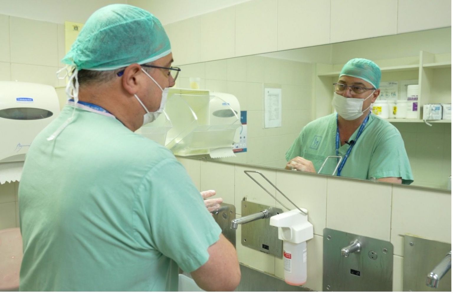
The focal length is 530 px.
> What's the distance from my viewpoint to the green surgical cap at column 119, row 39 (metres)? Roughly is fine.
Approx. 1.1 metres
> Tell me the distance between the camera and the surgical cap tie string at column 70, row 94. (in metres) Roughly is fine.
Approx. 1.2 metres
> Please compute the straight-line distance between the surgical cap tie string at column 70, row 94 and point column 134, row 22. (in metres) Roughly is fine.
Approx. 0.2 metres
